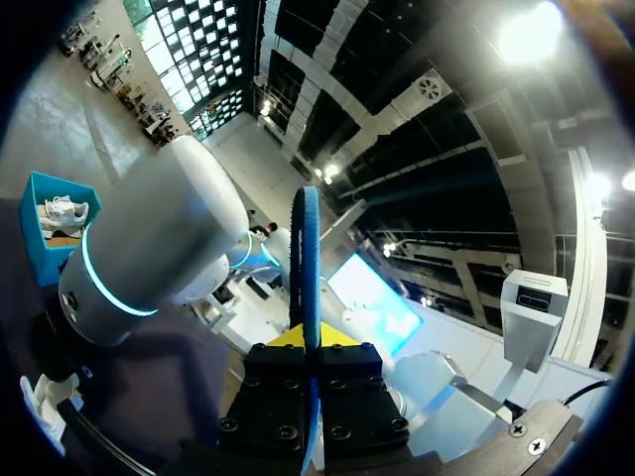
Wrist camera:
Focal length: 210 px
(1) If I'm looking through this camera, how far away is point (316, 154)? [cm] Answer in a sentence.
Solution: It's roughly 696 cm from the lens.
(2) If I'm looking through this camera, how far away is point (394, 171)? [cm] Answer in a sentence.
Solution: It's roughly 486 cm from the lens.
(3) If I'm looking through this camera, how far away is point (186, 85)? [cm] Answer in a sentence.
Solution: It's roughly 457 cm from the lens.
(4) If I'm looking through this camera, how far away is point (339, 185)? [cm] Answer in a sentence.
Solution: It's roughly 723 cm from the lens.
